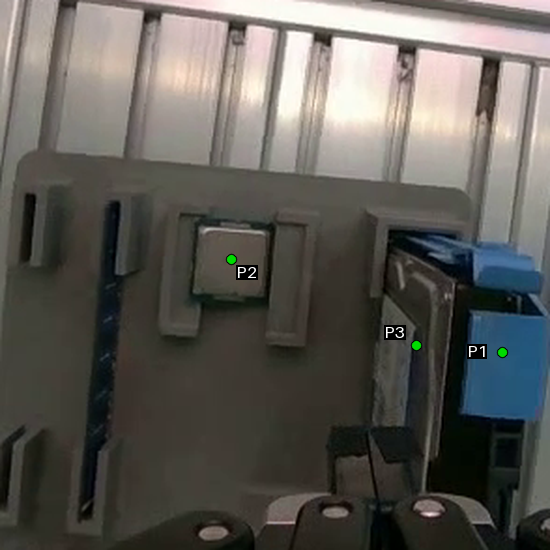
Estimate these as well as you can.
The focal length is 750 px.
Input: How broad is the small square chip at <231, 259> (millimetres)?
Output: 31 millimetres
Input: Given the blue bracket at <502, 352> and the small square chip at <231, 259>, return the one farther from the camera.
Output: The small square chip
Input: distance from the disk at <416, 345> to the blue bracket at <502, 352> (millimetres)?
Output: 44 millimetres
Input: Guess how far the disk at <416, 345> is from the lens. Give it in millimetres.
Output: 226 millimetres
